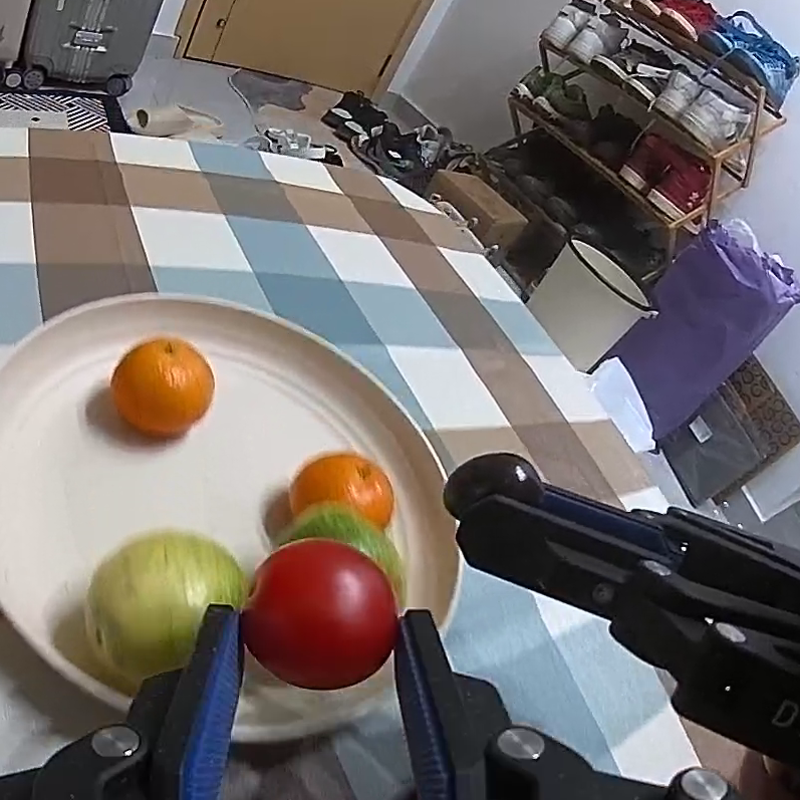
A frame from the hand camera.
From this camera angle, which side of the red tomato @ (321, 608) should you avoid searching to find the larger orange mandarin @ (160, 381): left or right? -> right
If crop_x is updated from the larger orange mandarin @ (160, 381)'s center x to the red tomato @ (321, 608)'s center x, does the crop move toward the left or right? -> right
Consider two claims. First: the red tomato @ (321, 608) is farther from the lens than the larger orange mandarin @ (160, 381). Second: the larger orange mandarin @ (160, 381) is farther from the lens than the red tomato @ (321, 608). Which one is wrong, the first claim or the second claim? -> the first claim
